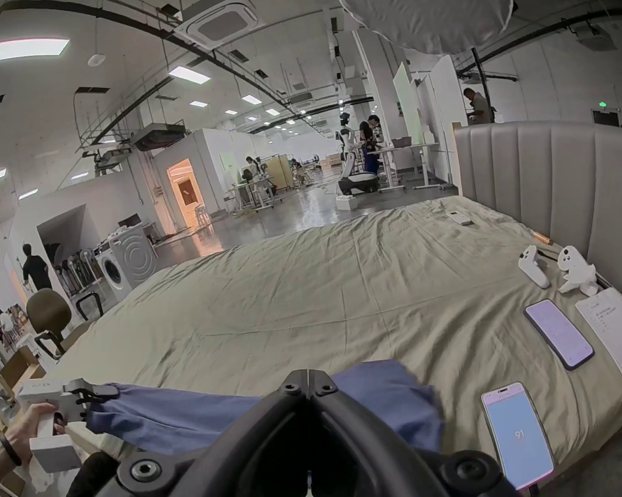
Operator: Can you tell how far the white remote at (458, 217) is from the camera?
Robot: 78.8 cm
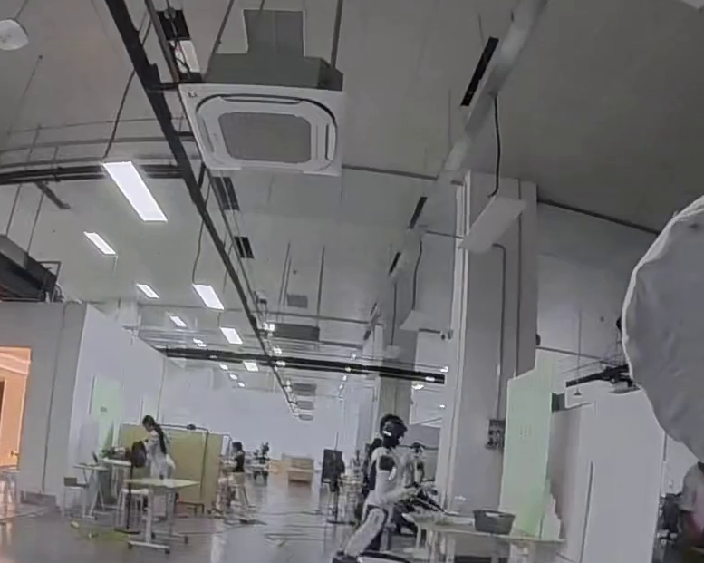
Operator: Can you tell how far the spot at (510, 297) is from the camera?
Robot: 664.4 cm
